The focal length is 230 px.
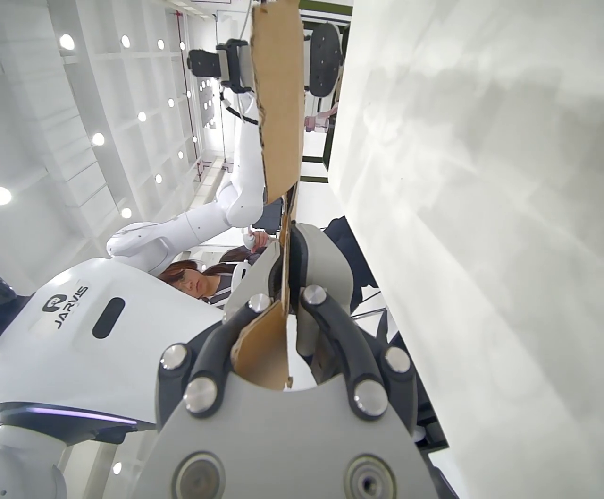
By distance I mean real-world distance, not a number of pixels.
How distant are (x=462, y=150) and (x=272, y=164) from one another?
227 mm

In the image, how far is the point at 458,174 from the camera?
221 mm

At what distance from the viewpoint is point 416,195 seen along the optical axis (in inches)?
11.48

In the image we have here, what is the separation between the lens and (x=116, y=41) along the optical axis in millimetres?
3915

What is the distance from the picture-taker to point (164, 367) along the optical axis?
0.213 feet

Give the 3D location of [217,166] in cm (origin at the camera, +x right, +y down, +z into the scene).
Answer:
(-228.5, -217.8, 653.0)

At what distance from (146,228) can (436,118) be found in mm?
610

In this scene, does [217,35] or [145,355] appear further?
[217,35]

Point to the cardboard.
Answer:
(279, 94)

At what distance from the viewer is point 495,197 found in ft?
0.594

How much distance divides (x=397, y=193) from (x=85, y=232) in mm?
5641

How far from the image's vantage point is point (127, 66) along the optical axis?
13.987ft

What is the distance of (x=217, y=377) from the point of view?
0.198ft

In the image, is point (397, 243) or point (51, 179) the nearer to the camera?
point (397, 243)

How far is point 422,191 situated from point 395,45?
0.248 m

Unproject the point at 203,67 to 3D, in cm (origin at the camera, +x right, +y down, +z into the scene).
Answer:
(-8.4, -15.7, 19.4)

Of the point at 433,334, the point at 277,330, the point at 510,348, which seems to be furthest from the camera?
the point at 433,334

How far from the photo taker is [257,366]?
77 mm
